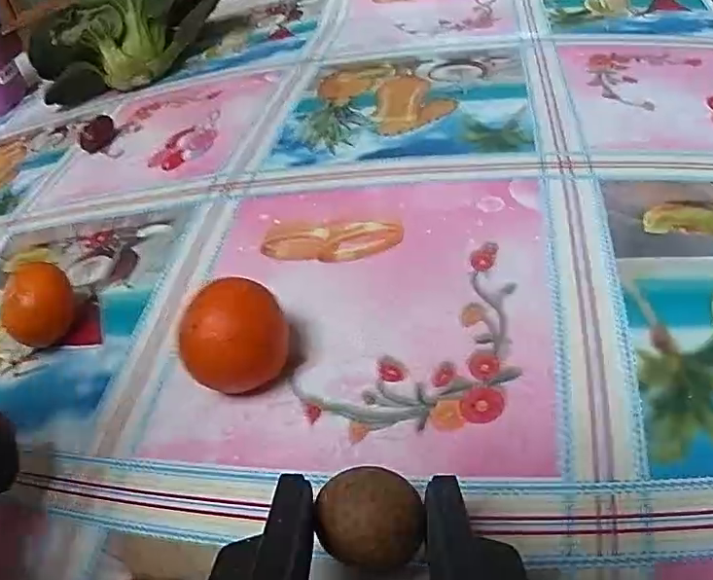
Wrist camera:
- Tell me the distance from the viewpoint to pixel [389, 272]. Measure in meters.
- 0.20 m
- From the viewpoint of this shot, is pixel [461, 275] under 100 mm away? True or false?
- False
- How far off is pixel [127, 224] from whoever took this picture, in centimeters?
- 27 cm
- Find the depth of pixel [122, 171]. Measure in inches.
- 12 in
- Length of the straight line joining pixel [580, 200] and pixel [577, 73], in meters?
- 0.12 m
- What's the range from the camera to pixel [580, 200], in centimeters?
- 21 cm
